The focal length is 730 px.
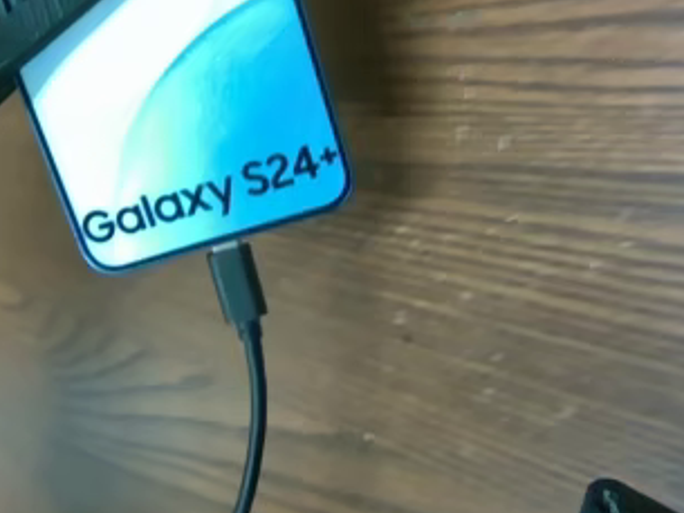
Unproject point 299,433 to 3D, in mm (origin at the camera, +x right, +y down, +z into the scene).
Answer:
(-16, 63, 259)

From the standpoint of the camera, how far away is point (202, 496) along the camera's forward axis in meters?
0.302

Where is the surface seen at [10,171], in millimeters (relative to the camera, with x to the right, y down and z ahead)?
(-199, -51, 411)

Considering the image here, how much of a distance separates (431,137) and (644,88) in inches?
2.24

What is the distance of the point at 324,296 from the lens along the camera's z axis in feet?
0.804

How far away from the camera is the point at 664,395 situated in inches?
6.97

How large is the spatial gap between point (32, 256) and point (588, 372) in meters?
0.318

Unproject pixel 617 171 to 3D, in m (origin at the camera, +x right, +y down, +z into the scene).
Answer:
(0.062, -0.020, 0.179)

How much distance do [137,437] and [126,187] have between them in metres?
0.187

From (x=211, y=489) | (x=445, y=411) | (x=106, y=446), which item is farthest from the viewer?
(x=106, y=446)

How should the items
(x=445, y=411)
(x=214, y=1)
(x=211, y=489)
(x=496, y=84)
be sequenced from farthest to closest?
(x=211, y=489), (x=445, y=411), (x=496, y=84), (x=214, y=1)

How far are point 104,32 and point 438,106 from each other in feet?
0.306

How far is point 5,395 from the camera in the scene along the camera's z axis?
0.444 metres

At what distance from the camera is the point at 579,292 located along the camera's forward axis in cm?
18.8

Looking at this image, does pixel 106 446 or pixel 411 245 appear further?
pixel 106 446

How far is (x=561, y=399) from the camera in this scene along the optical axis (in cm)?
19.4

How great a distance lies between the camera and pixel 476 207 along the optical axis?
205 millimetres

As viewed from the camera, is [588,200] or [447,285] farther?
[447,285]

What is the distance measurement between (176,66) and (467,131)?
8.0 cm

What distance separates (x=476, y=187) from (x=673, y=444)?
7.7cm

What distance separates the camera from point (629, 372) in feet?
0.597

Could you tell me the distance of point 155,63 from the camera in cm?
17.6
